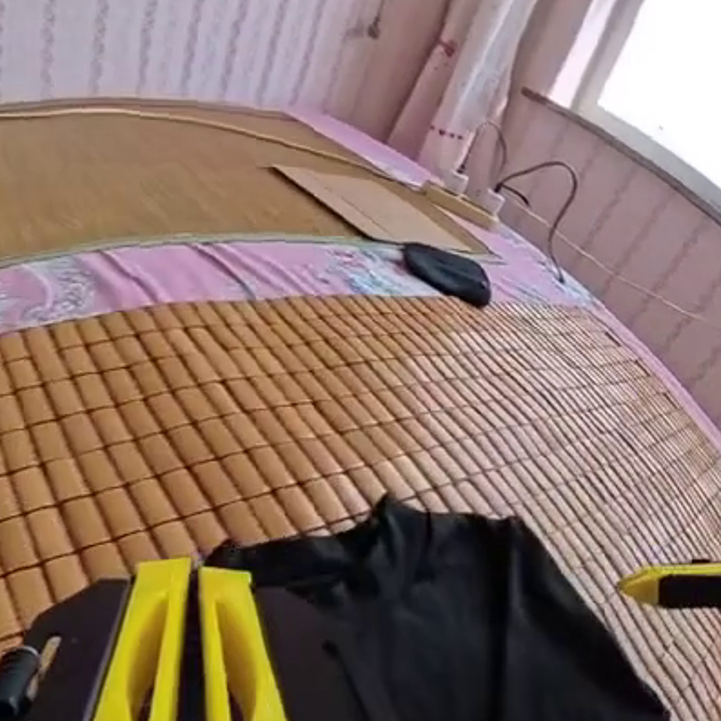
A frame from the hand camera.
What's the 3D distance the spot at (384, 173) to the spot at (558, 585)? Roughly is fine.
Around 45 inches.

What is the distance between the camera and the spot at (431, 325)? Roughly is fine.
Around 29 inches.

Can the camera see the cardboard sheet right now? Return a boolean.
True

